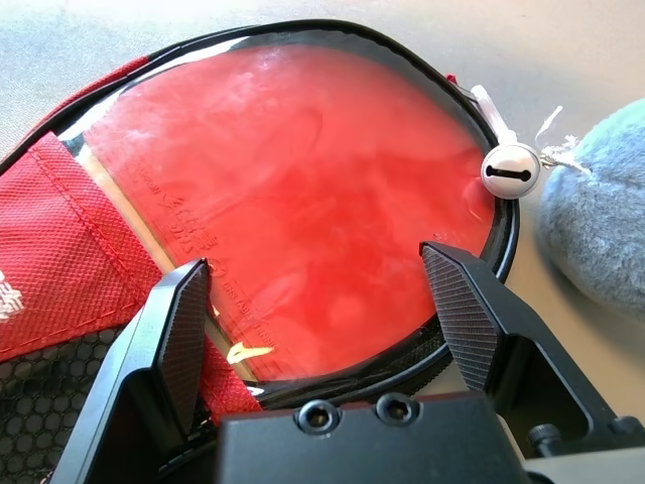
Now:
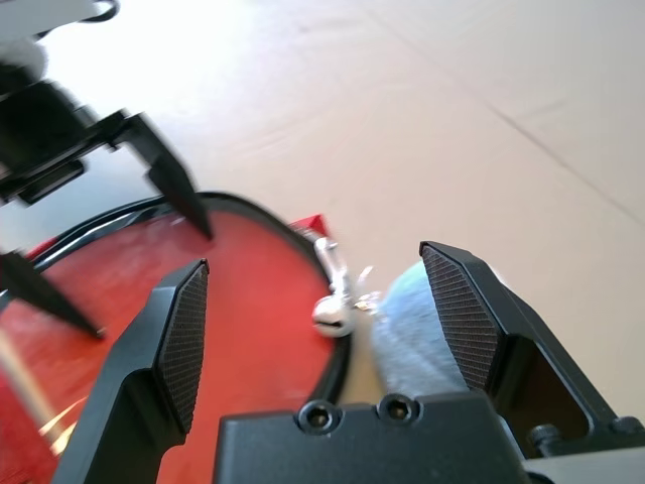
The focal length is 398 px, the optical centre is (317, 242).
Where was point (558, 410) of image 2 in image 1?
on the gripper
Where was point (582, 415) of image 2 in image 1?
on the gripper
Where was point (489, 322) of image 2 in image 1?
on the gripper
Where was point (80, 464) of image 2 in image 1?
on the gripper
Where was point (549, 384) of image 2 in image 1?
on the gripper
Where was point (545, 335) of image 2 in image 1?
on the gripper
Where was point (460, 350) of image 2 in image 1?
on the gripper
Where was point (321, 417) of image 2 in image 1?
on the gripper
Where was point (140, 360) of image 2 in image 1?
on the gripper
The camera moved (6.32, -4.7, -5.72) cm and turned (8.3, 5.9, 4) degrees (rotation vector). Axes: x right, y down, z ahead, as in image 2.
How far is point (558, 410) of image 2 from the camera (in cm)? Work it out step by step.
In image 1: it moves with the camera, so can't triangulate
Depth by eye ≈ 7.1 cm
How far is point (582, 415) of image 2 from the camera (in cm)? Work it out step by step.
In image 1: it moves with the camera, so can't triangulate
Depth by eye ≈ 6.5 cm
